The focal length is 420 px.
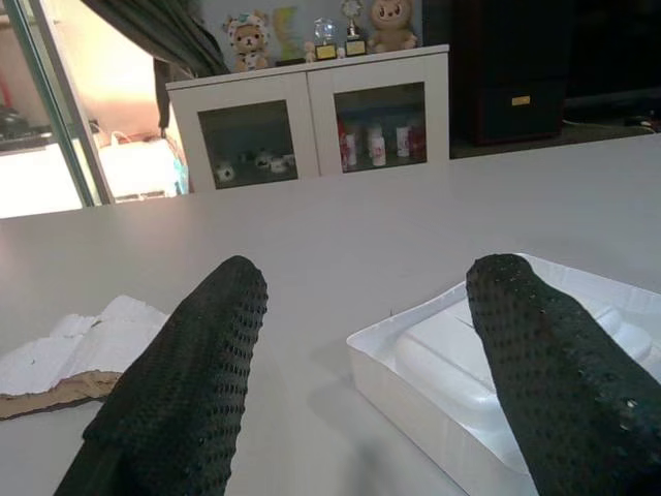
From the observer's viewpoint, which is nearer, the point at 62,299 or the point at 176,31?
the point at 62,299

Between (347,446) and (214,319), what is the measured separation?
142mm

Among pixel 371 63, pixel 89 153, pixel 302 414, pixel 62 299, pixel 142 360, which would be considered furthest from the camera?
pixel 89 153

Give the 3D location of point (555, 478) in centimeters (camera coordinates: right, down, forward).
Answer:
(3.6, 3.7, 6.7)

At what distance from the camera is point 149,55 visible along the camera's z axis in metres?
1.151

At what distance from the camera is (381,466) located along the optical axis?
0.576 ft

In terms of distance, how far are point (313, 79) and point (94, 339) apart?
82.6 centimetres

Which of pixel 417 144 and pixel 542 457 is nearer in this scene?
pixel 542 457

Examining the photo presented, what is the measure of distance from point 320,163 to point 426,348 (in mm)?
887

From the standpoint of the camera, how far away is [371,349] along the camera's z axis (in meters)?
0.220

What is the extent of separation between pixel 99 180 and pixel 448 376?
139.7cm

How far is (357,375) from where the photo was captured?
0.709 ft

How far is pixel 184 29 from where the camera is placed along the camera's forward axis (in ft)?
3.624

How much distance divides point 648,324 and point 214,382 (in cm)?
23.3

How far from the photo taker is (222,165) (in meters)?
1.057

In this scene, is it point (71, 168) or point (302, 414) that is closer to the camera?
point (302, 414)

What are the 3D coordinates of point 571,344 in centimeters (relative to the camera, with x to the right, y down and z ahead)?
(3.7, 1.5, 6.4)

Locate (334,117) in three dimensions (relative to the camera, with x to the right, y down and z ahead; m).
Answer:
(0.002, -0.317, 1.002)

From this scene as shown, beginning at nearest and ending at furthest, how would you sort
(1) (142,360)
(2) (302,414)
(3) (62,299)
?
1. (1) (142,360)
2. (2) (302,414)
3. (3) (62,299)

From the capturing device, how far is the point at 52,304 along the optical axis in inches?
14.30

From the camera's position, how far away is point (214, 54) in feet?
3.766

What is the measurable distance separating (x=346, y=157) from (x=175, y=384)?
3.453ft

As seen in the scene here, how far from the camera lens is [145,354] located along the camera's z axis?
67 mm
